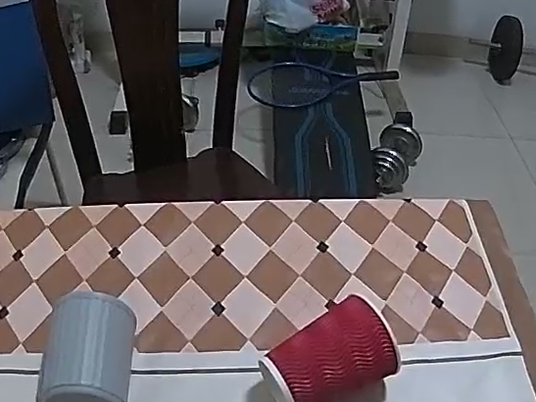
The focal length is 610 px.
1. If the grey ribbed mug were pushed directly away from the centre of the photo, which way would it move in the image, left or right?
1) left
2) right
1
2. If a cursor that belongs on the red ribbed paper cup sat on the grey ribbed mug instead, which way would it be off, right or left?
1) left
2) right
1
